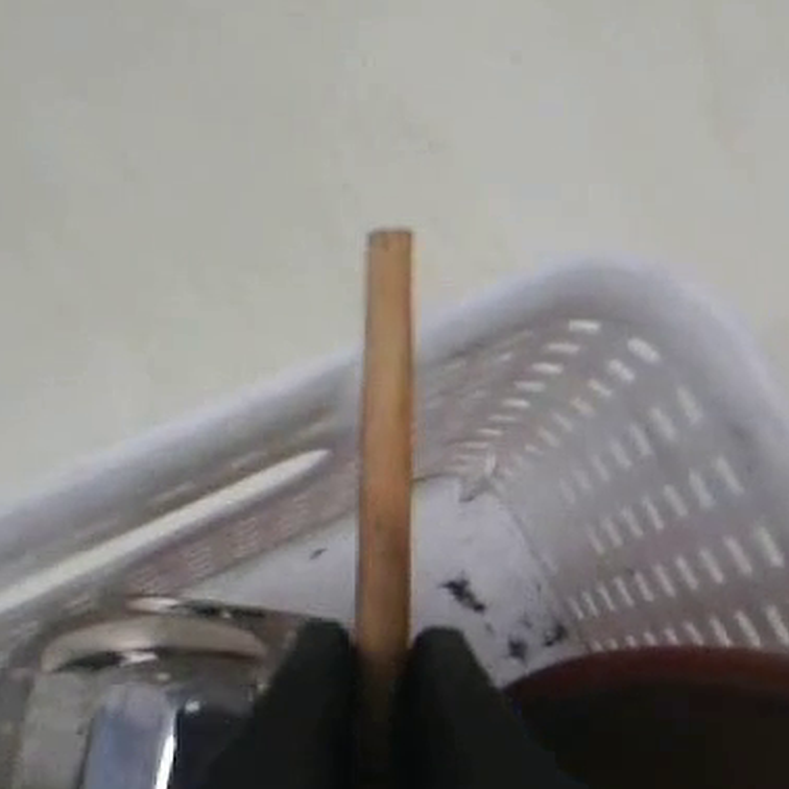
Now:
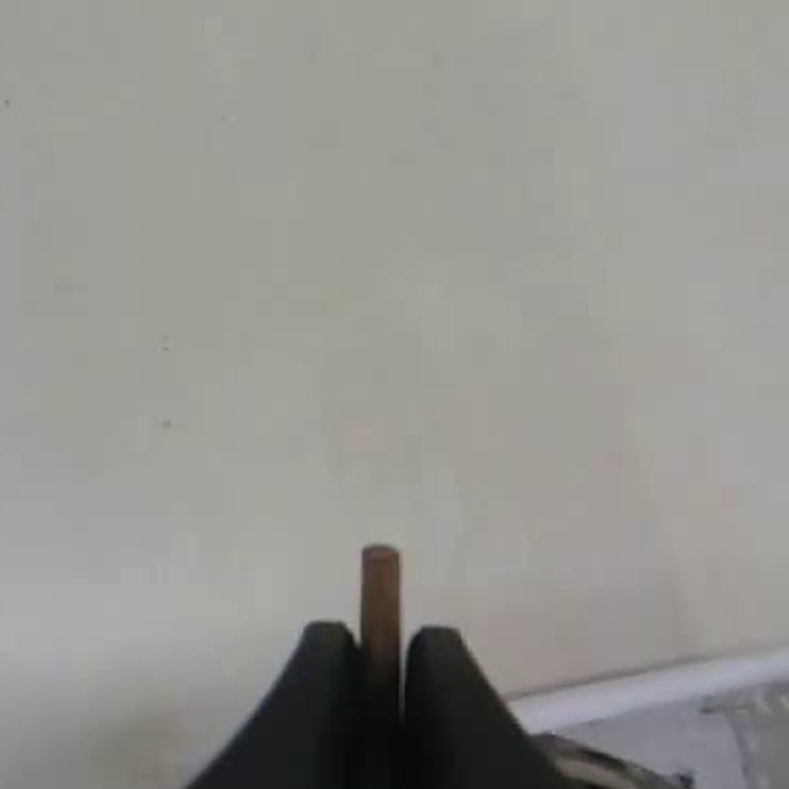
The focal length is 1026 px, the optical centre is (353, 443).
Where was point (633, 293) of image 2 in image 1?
[363, 53]
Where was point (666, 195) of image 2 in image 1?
out of view
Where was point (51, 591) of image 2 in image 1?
out of view
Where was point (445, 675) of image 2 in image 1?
on the gripper
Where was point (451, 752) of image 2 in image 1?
on the gripper
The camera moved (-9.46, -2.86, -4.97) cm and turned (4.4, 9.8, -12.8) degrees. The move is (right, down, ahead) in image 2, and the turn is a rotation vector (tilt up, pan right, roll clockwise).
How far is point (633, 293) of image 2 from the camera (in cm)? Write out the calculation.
Match in image 1: (363, 53)
Lens distortion: small
Corrected for the turn = (363, 53) rotated by (-4.4, -9.8, 12.8) degrees = (266, 131)
Parallax in x = 266 − 633 = -367 px
Pixels from centre = 266 − 353 = -87 px
Depth = (focal length × move right − pixels from centre × move ahead) / parallax = (1026 × (-9.46) − (-87) × (-4.97)) / (-367) = (-9705.96 − 432.39) / (-367) = -10138.35 / (-367) = 27.6 cm
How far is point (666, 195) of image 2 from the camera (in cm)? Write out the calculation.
Match in image 1: out of view, so can't triangulate
Estimated depth ≈ 28.8 cm
